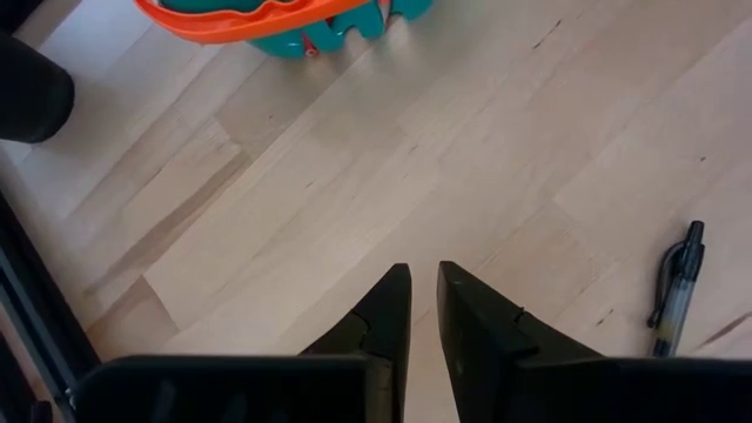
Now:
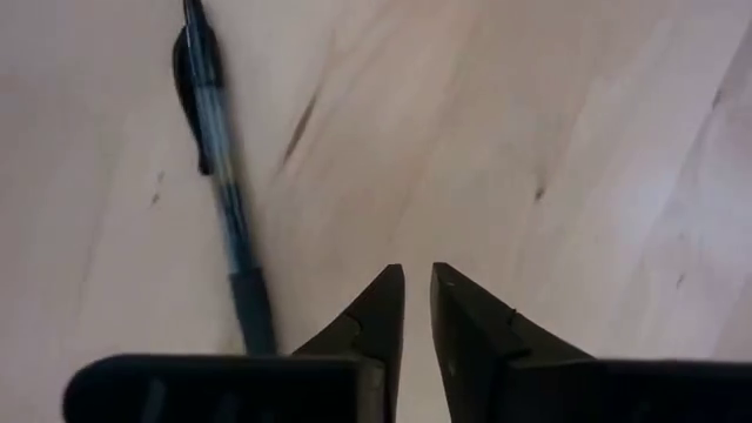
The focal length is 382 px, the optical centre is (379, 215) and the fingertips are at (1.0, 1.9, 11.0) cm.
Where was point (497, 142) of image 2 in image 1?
out of view
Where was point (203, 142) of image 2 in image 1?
[663, 309]
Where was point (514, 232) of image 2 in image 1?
out of view
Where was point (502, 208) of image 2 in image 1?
out of view
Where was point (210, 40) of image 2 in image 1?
[701, 254]
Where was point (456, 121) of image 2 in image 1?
out of view
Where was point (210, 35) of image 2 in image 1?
[702, 251]
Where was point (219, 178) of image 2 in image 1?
[662, 334]
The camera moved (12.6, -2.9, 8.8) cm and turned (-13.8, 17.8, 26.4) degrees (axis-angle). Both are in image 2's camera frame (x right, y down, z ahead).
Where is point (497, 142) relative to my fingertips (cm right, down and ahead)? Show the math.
In image 1: out of view, so can't triangulate
Depth by eye ~ 13.5 cm
Right of the camera = (x - centre x) * depth / focal length = (497 - 379) * 13.5 / 382 = 4.2 cm
Down from the camera = (y - centre y) * depth / focal length = (142 - 215) * 13.5 / 382 = -2.6 cm
Offset = (right, down, depth) - fingertips = (4.2, -2.6, 13.5) - (1.0, 1.9, 11.0) = (3.2, -4.5, 2.5) cm
Would the fingertips close on that exact spot? no
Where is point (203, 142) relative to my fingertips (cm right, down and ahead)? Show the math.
In image 1: (663, 309)
Lens distortion: small
Without the rotation = (663, 309) rotated by (13.8, -17.8, -26.4) degrees = (504, 120)
Shift in x = 504 - 203 = 301 px
Pixels from centre = 504 - 379 = 125 px
Depth = (focal length * move right - pixels from centre * move ahead) / shift = (382 * 12.6 - 125 * 8.8) / 301 = (4813.2 - 1100) / 301 = 3713.2 / 301 = 12.3 cm
Right of the camera = (x - centre x) * depth / focal length = (203 - 379) * 12.3 / 382 = -5.7 cm
Down from the camera = (y - centre y) * depth / focal length = (142 - 215) * 12.3 / 382 = -2.4 cm
Offset = (right, down, depth) - fingertips = (-5.7, -2.4, 12.3) - (1.0, 1.9, 11.0) = (-6.7, -4.3, 1.3) cm
Would the fingertips close on that exact spot? no
